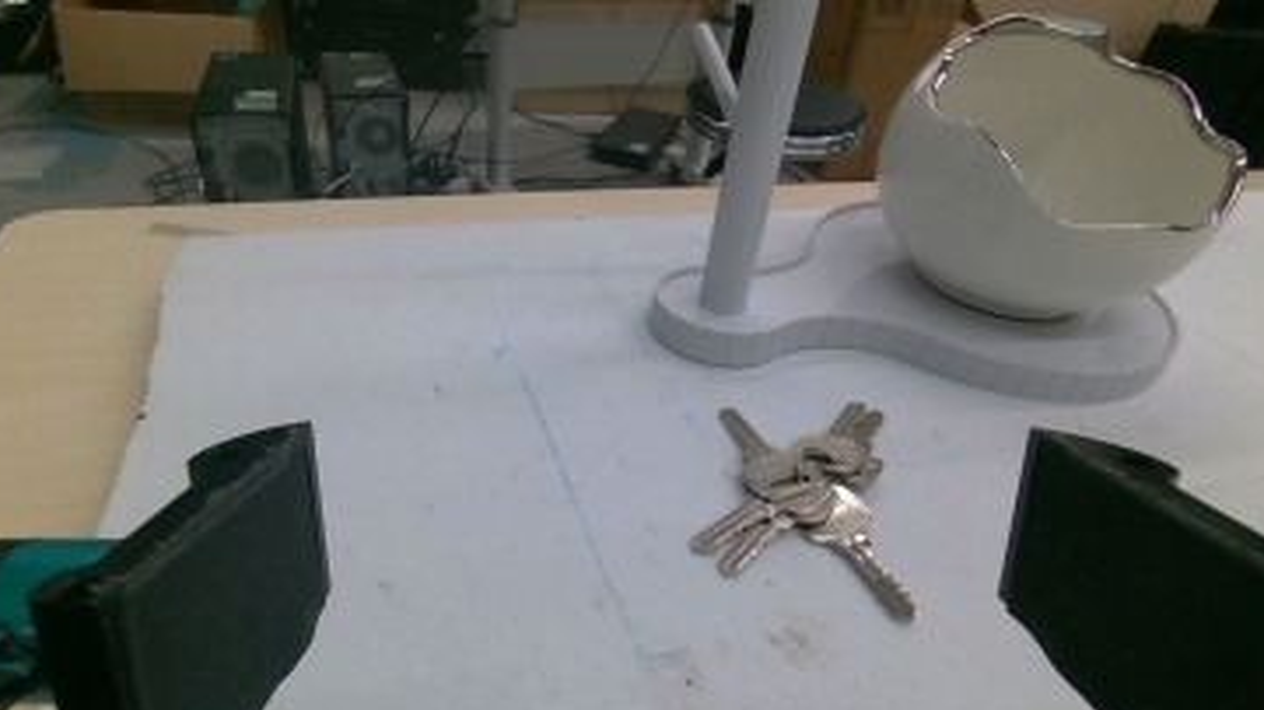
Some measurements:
Left or right: in which direction does the bowl near <1059, 173> need to move to be horizontally centred, with the camera kept still?
=> left
Hey, in this wrist-cam shot, is the key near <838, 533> down or up from the bowl near <1059, 173>?
=> down
From the camera's view, does the bowl near <1059, 173> sit to the right or to the left of the key?
=> right
Is the bowl near <1059, 173> slimmer than 0.28 metres? Write 1 for yes and 0 for no.
=> 1
